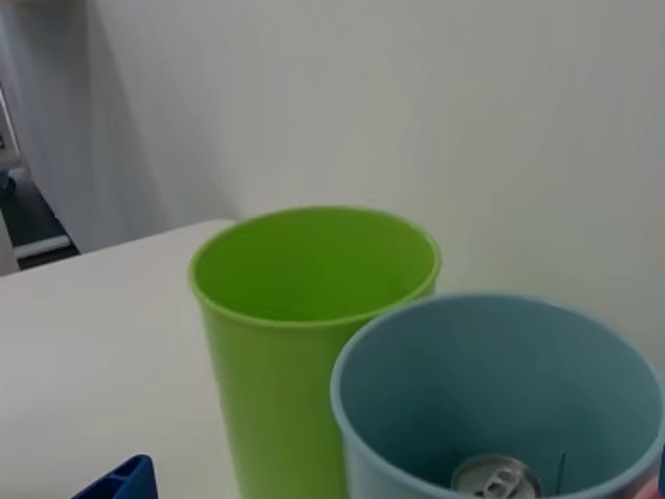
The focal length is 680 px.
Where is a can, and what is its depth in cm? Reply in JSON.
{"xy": [479, 475], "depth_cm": 42.9}
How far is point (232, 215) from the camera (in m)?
1.05
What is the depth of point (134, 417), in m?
0.63
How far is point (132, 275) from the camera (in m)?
0.88
